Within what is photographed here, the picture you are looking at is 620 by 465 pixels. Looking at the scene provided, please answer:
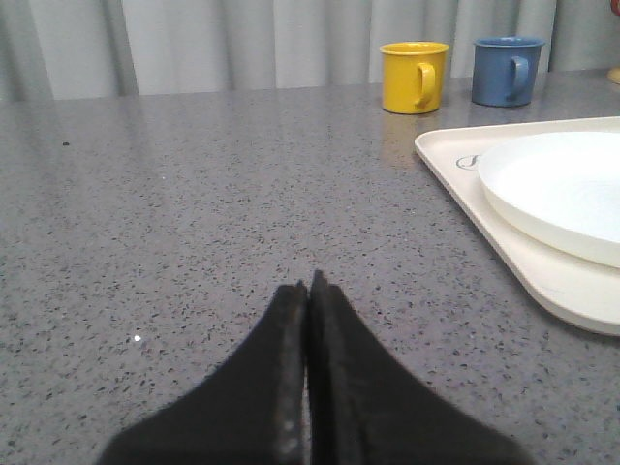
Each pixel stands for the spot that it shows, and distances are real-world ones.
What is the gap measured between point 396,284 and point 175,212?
0.565 feet

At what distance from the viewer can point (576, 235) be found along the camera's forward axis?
251 mm

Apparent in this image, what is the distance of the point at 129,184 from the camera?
39.2 centimetres

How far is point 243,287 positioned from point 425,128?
0.314 metres

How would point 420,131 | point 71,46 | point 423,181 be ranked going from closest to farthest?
point 423,181 → point 420,131 → point 71,46

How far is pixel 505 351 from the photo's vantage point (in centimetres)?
20.3

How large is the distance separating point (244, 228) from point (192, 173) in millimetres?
117

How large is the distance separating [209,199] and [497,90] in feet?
1.197

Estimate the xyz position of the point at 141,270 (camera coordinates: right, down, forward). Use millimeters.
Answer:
(-97, 34, 273)

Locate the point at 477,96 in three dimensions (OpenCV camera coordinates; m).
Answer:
(0.197, -0.136, 0.567)

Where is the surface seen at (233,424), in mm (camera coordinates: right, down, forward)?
(-10, 27, 61)

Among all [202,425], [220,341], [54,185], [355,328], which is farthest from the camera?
[54,185]

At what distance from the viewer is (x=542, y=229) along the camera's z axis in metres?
0.269

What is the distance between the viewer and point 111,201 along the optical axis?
0.364 m

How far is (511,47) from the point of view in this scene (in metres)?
0.512

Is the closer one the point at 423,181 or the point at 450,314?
the point at 450,314

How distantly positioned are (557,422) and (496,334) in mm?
47

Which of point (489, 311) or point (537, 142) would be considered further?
point (537, 142)

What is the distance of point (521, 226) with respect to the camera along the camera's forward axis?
0.930 ft

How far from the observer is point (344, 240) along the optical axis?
0.293m

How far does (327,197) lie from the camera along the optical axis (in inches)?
13.86

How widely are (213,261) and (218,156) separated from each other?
0.186 meters

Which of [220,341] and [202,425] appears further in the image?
[220,341]
